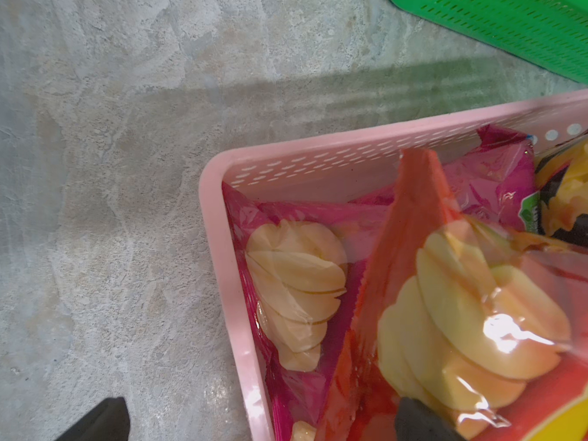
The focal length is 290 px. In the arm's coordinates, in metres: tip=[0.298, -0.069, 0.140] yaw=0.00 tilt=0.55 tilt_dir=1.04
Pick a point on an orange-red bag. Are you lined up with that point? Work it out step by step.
Orange-red bag: at (553, 390)
Spot straight below the gripper: (235, 354)
Error right in the image: about 0.074 m
Error up in the image: about 0.011 m, ignoring height (the point only appears below the landing spot because of the viewpoint)
Image right, in the arm's axes = (cos(yaw), sin(yaw)) = (cos(0.00), sin(0.00)) = (1.000, 0.000)
Image up, in the arm's axes = (-sin(yaw), cos(yaw)) = (0.000, 1.000)
Move = error right * image right + error up * image up = 0.074 * (1.000, 0.000) + 0.011 * (0.000, 1.000) = (0.074, 0.011) m
Goal = tip + move = (0.298, -0.069) + (0.074, 0.011) = (0.372, -0.058) m
Length of the move = sqrt(0.074^2 + 0.011^2) = 0.075 m
Lined up (within 0.02 m)? 0.075 >= 0.02, so no
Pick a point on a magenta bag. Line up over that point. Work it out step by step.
Magenta bag: at (302, 244)
Spot straight below the gripper: (235, 354)
Error right in the image: about 0.033 m
Error up in the image: about 0.049 m
Image right, in the arm's axes = (cos(yaw), sin(yaw)) = (cos(0.00), sin(0.00)) = (1.000, 0.000)
Image up, in the arm's axes = (-sin(yaw), cos(yaw)) = (0.000, 1.000)
Move = error right * image right + error up * image up = 0.033 * (1.000, 0.000) + 0.049 * (0.000, 1.000) = (0.033, 0.049) m
Goal = tip + move = (0.298, -0.069) + (0.033, 0.049) = (0.331, -0.020) m
Length of the move = sqrt(0.033^2 + 0.049^2) = 0.059 m
Lined up to begin with (within 0.02 m)? 0.059 >= 0.02, so no
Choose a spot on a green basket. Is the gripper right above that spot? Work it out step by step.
Green basket: at (553, 16)
Spot straight below the gripper: (235, 354)
Error right in the image: about 0.253 m
Error up in the image: about 0.213 m
Image right, in the arm's axes = (cos(yaw), sin(yaw)) = (cos(0.00), sin(0.00)) = (1.000, 0.000)
Image up, in the arm's axes = (-sin(yaw), cos(yaw)) = (0.000, 1.000)
Move = error right * image right + error up * image up = 0.253 * (1.000, 0.000) + 0.213 * (0.000, 1.000) = (0.253, 0.213) m
Goal = tip + move = (0.298, -0.069) + (0.253, 0.213) = (0.551, 0.144) m
Length of the move = sqrt(0.253^2 + 0.213^2) = 0.331 m
Lined up (within 0.02 m)? 0.331 >= 0.02, so no
